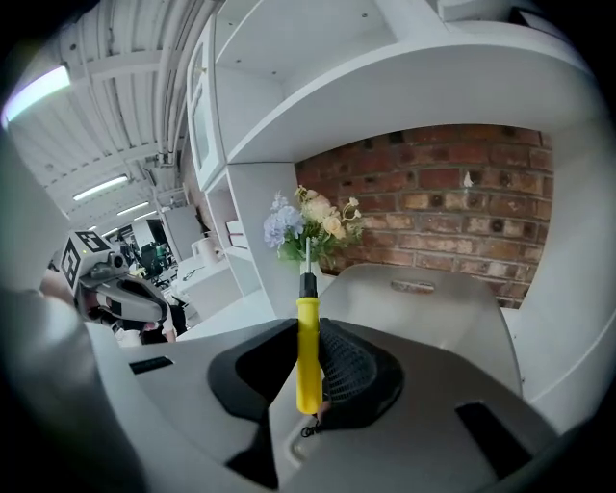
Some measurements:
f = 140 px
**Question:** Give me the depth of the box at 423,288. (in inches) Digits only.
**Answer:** 8.8

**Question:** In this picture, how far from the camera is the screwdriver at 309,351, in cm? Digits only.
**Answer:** 9.9

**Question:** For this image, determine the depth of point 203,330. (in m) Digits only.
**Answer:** 0.472

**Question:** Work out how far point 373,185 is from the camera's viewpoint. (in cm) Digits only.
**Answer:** 38.7

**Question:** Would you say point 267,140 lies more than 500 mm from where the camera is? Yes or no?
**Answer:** no

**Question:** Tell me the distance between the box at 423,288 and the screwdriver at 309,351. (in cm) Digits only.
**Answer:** 24.7

